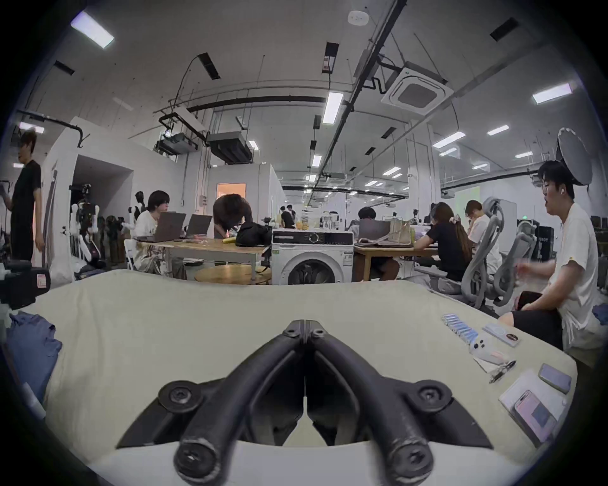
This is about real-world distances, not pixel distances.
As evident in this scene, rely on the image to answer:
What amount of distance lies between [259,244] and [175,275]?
0.922 meters

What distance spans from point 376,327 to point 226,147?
5.702 meters

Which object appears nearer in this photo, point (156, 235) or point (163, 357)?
point (163, 357)

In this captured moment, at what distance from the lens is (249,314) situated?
1.860 feet

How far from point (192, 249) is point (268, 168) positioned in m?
5.539

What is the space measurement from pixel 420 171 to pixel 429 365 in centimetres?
667.9

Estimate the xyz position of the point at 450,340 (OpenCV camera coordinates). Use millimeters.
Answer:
(418, 278, 352)

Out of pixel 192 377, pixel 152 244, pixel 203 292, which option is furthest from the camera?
pixel 152 244

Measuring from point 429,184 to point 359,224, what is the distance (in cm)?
548.2

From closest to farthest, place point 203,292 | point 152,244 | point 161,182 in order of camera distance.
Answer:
point 203,292 < point 152,244 < point 161,182

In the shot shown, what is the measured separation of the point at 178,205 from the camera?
16.017 ft

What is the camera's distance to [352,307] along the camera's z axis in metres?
0.652

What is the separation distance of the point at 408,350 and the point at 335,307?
1.089 feet

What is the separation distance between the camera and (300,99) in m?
3.047

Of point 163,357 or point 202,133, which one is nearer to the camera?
point 163,357

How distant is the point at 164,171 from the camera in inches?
163.73

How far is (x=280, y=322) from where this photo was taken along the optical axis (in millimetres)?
521

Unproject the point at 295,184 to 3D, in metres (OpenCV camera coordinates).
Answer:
(-0.330, -2.400, 7.105)

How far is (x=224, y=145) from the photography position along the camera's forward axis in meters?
4.433

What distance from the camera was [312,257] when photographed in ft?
4.092

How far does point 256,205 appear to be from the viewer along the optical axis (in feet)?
19.190

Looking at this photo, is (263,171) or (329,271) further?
(263,171)

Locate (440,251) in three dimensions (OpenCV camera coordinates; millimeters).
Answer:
(1024, 60, 1100)
